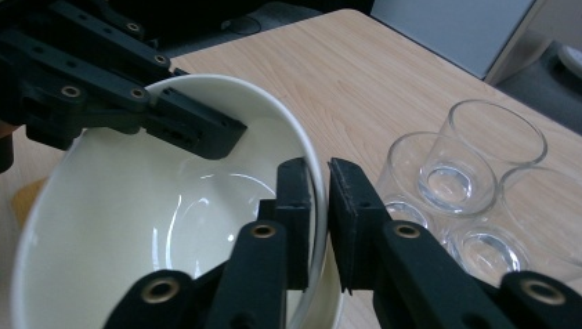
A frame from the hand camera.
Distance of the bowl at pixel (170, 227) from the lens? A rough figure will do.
about 17 centimetres

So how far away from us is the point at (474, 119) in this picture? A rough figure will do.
about 26 centimetres

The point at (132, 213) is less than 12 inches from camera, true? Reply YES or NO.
YES

